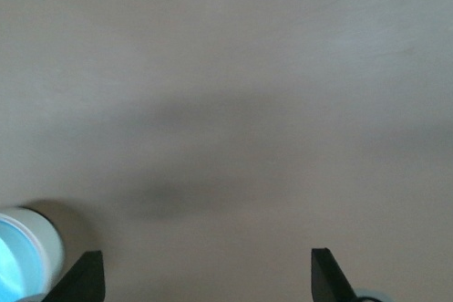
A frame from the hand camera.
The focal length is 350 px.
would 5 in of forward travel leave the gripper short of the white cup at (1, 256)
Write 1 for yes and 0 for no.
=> 1
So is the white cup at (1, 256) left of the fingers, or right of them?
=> left
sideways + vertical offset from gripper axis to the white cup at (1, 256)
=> left by 10.0 in, down by 4.7 in
